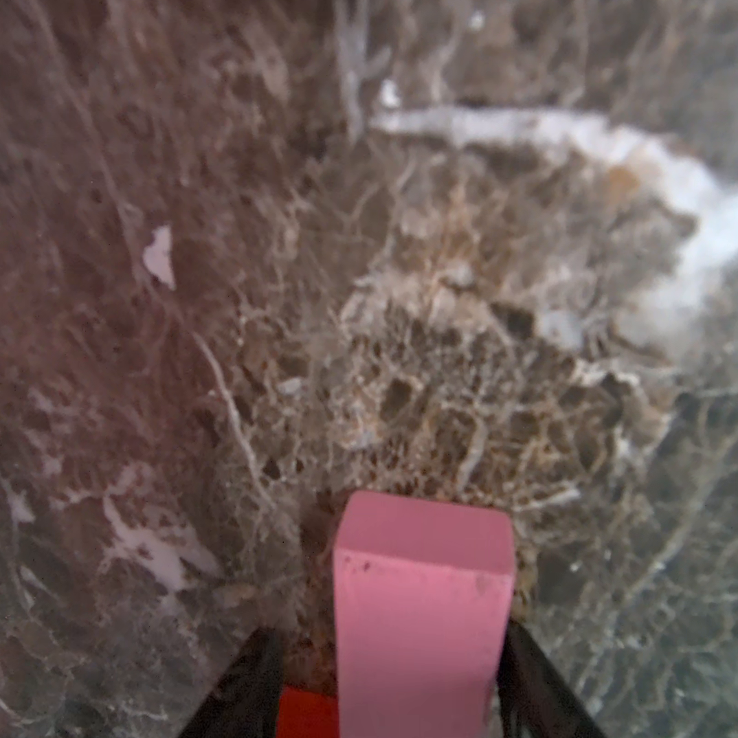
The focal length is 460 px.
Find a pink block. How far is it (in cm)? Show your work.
Position in the image: (423, 558)
Edges: (337, 633), (498, 660)
Size in the image = √((498 − 337)² + (660 − 633)²) = 163 px
Physical size ≈ 2.8 cm
Distance from the camera = focal length × physical size / size in the image = 460 × 2.8 / 163 = 7.9 cm
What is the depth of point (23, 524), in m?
0.11
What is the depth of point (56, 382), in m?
0.09
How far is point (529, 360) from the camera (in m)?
0.07
